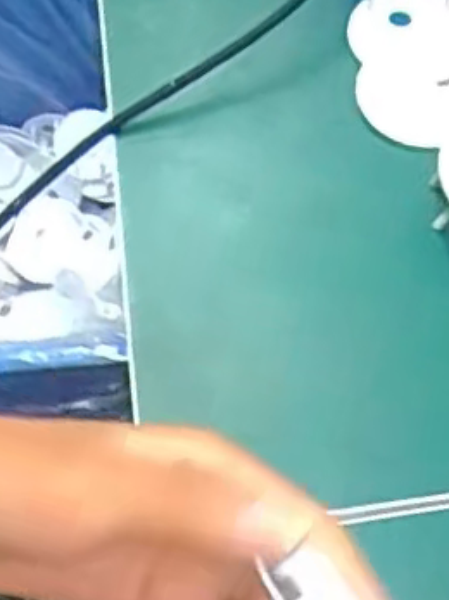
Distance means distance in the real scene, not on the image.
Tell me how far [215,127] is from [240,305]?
85 mm

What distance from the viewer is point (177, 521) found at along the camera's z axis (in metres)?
0.247

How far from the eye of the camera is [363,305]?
43.7cm

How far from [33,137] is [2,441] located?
2.320 ft

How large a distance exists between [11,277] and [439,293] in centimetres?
56.7

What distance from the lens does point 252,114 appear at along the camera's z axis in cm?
46.7

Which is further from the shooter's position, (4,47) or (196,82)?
(4,47)

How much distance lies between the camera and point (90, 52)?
2.874 ft

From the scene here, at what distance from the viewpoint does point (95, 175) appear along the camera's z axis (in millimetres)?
908

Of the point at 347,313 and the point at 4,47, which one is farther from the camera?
the point at 4,47

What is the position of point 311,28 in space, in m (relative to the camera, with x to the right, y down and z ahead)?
(0.043, -0.132, 0.484)

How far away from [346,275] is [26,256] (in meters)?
0.525

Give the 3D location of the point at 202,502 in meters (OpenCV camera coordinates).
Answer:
(-0.005, 0.051, 0.247)

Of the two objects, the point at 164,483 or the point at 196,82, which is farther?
the point at 196,82

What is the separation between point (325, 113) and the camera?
1.529 feet

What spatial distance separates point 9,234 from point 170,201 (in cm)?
48.5

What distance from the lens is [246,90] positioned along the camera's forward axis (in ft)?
1.561

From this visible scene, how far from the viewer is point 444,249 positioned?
0.424 m

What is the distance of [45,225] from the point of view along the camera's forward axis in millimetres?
910

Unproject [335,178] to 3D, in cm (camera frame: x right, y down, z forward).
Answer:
(5.1, -5.5, 45.1)

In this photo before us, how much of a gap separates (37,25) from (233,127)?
447 mm

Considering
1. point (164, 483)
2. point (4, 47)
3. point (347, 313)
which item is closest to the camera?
point (164, 483)

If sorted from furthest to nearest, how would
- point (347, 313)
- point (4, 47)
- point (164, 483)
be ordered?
1. point (4, 47)
2. point (347, 313)
3. point (164, 483)
